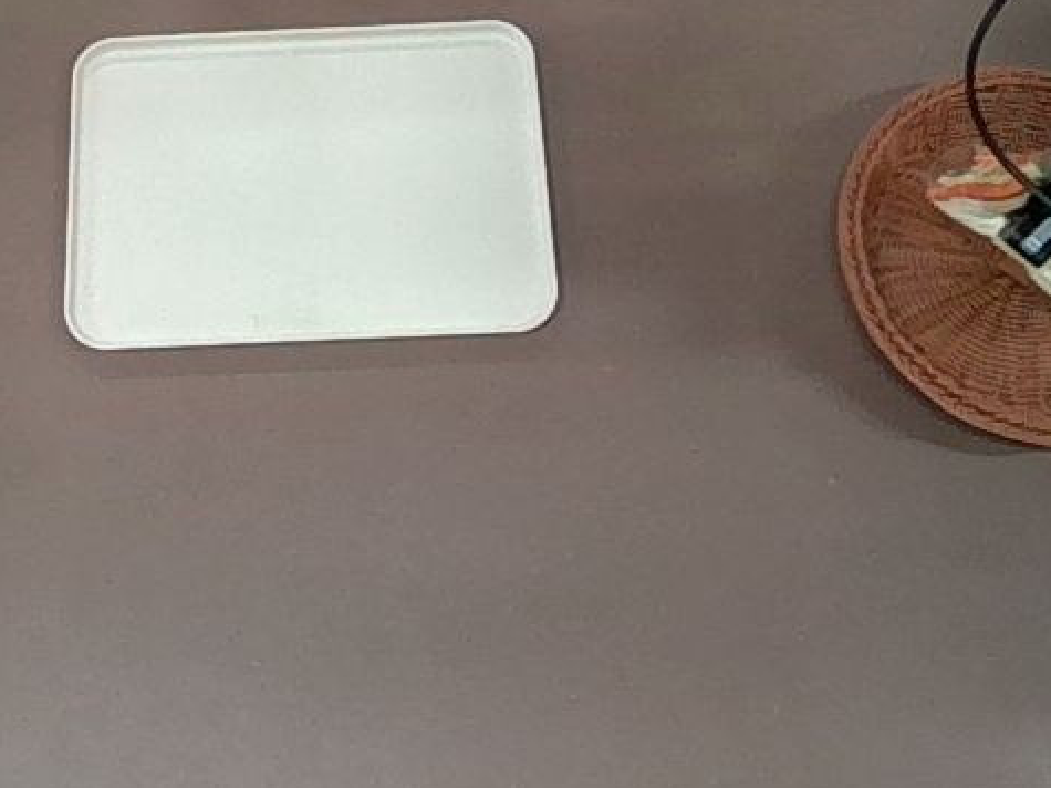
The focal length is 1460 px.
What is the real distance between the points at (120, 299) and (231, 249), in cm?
9.3
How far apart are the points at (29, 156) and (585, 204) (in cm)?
44.2
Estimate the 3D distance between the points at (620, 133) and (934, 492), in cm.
34.7
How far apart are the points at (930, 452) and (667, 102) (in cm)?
32.5
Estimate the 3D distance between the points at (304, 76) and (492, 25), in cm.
15.9
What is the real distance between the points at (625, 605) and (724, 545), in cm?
8.3
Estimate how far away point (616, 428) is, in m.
1.066
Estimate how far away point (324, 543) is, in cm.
104.2
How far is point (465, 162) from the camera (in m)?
1.145
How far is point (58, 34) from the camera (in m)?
1.215
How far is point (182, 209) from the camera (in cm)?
114.3
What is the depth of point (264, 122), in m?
1.170
